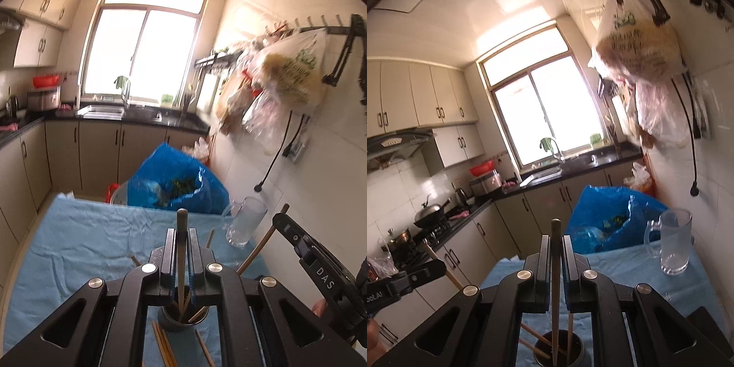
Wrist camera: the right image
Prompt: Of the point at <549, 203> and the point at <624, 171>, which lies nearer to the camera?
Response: the point at <624, 171>

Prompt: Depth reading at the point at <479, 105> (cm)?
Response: 196 centimetres

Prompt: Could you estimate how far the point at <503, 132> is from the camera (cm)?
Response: 206 centimetres

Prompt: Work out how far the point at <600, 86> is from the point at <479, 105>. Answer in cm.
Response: 153 centimetres

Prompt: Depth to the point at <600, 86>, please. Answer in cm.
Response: 122 centimetres

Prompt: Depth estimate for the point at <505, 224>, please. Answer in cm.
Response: 174 centimetres

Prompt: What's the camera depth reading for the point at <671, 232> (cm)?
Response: 29 centimetres

